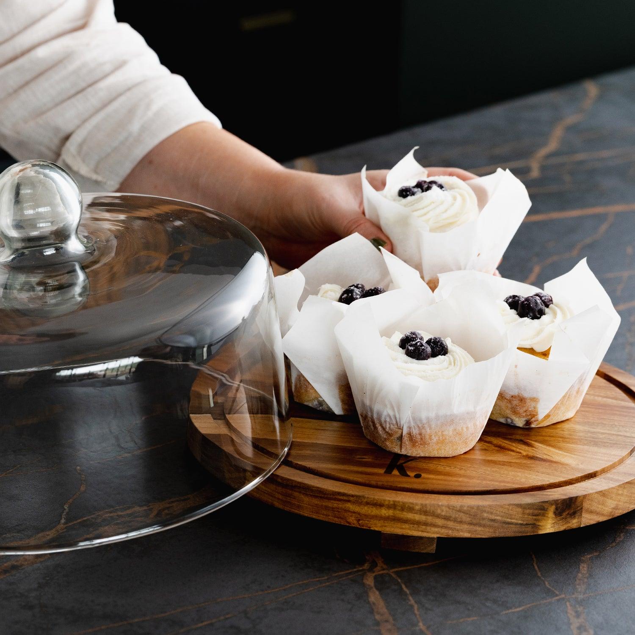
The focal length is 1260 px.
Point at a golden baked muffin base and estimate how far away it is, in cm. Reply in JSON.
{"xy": [425, 434], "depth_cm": 71.0}
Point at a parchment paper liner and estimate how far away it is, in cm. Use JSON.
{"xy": [418, 397], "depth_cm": 70.1}
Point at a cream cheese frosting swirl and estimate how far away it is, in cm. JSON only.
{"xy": [430, 364], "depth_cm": 71.9}
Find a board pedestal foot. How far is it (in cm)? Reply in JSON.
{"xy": [409, 543], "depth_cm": 66.5}
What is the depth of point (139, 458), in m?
0.631
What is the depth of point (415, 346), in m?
0.721
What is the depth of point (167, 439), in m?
0.641
